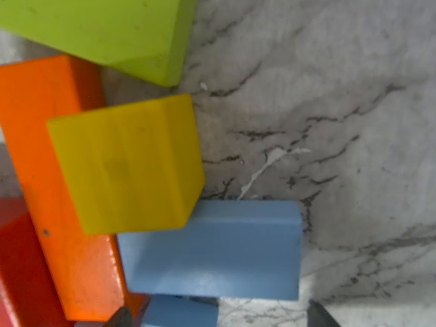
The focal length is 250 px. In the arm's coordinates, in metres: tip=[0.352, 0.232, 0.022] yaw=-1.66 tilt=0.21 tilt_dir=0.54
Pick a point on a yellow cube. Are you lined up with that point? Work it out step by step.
Yellow cube: at (127, 165)
Where the gripper would land: (225, 299)
Gap right in the image ≈ -0.020 m
Gap up in the image ≈ 0.062 m
Image right, in the arm's axes = (cos(yaw), sin(yaw)) = (cos(-1.66), sin(-1.66)) = (-0.089, -0.996)
Image up, in the arm's axes = (-sin(yaw), cos(yaw)) = (0.996, -0.089)
Move = gap right * image right + gap up * image up = -0.020 * (-0.089, -0.996) + 0.062 * (0.996, -0.089) = (0.064, 0.014) m
Goal = tip + move = (0.352, 0.232) + (0.064, 0.014) = (0.416, 0.246) m
Length of the move = sqrt(0.064^2 + 0.014^2) = 0.066 m
Lined up (within 0.02 m)? 0.066 >= 0.02, so no
